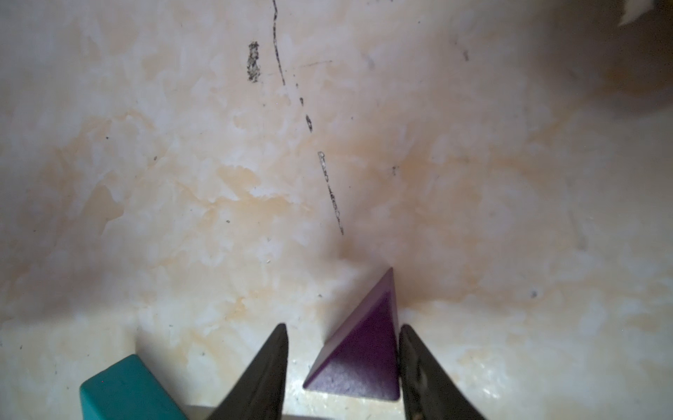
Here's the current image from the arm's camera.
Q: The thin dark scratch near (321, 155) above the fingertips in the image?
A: Yes.
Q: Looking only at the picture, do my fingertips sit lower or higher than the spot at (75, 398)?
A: Higher.
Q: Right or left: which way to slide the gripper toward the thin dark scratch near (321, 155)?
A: Left.
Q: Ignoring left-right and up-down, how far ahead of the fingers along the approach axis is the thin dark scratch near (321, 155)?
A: 61mm.
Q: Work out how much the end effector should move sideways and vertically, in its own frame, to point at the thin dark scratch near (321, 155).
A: 10mm to the left, then 55mm up.
